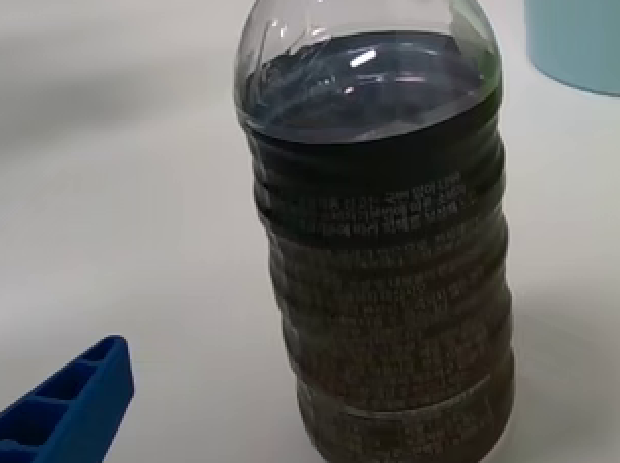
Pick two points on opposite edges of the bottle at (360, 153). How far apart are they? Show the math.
True size ~ 6.3 cm
Edge pixels: (253, 158), (503, 148)
Apparent size = sqrt((503 - 253)**2 + (158 - 148)**2) = 250 px
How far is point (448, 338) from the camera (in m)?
0.21
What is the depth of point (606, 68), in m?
0.44
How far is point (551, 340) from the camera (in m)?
0.28
